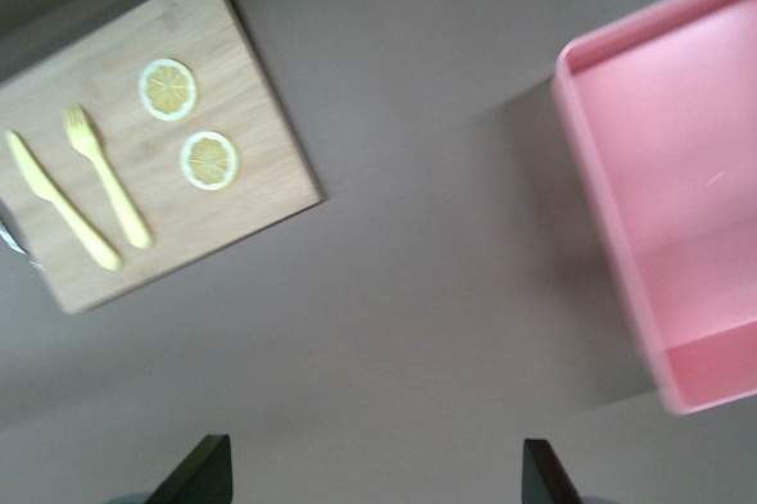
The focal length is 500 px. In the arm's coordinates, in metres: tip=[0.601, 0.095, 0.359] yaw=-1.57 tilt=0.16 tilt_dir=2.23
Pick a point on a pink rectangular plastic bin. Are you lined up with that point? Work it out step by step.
Pink rectangular plastic bin: at (688, 99)
Spot straight below the gripper: (444, 251)
Offset right in the picture ~ 0.225 m
Offset up in the picture ~ 0.147 m
Picture right, in the arm's axes = (cos(yaw), sin(yaw)) = (cos(-1.57), sin(-1.57)) = (0.001, -1.000)
Picture up, in the arm's axes = (-sin(yaw), cos(yaw)) = (1.000, 0.001)
Move = offset right * picture right + offset up * picture up = 0.225 * (0.001, -1.000) + 0.147 * (1.000, 0.001) = (0.147, -0.225) m
Goal = tip + move = (0.601, 0.095) + (0.147, -0.225) = (0.748, -0.130) m
Length of the move = sqrt(0.147**2 + (-0.225)**2) = 0.269 m
Lined up (within 0.02 m)? 0.269 >= 0.02, so no
